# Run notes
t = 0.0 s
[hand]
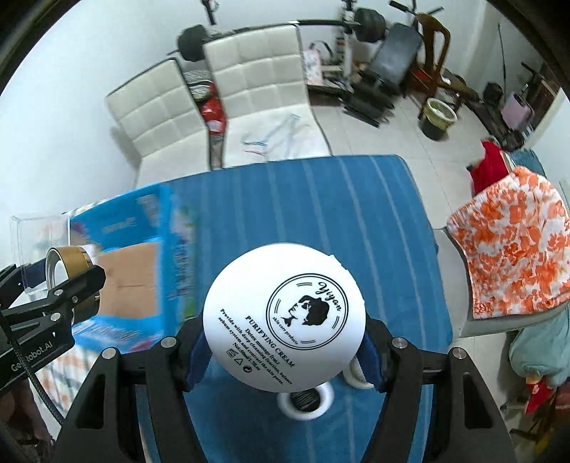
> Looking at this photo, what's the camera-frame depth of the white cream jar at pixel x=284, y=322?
7.8 centimeters.
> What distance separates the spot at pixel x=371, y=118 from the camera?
130.8 centimeters.
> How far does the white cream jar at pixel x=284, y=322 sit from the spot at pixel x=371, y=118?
166.3 centimeters.
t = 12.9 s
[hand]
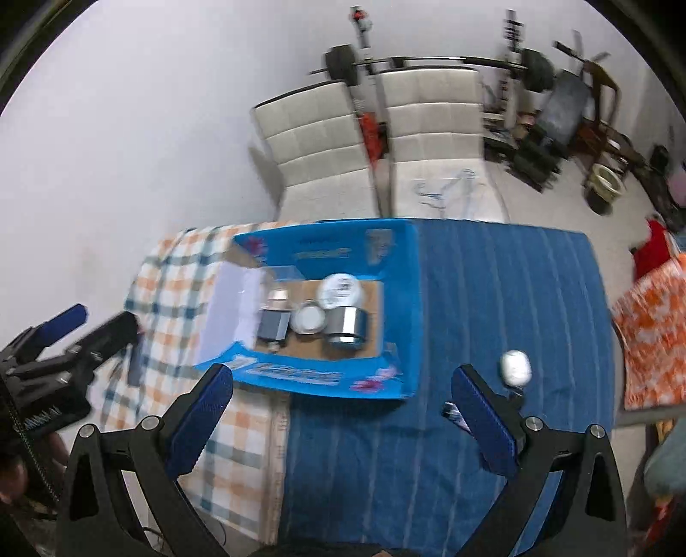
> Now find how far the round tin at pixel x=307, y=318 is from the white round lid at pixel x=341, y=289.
7.8 centimeters.
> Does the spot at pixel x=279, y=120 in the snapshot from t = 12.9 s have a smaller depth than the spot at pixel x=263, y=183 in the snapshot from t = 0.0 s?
No.
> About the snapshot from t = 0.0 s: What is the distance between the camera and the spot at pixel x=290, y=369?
7.8 centimeters.
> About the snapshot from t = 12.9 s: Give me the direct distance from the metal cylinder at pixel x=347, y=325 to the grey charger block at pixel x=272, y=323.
14.8 centimeters.
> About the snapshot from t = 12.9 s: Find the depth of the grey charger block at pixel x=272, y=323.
44.5 centimeters.
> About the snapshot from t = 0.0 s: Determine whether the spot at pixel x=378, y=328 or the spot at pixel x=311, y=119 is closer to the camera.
The spot at pixel x=378, y=328.
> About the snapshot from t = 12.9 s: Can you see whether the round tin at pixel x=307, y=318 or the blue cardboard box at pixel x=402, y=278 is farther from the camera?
The round tin.
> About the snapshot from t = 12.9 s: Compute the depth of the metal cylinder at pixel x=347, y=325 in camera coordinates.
37.3 centimeters.
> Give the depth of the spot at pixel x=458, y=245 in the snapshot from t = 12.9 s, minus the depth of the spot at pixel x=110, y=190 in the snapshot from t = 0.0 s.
-40.5 centimeters.
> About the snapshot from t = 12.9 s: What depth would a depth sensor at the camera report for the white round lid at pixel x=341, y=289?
42.7 centimeters.
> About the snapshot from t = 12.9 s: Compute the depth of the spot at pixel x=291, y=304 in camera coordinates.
48.7 centimeters.
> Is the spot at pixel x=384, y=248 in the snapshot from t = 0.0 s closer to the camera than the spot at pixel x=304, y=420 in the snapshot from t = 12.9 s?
Yes.
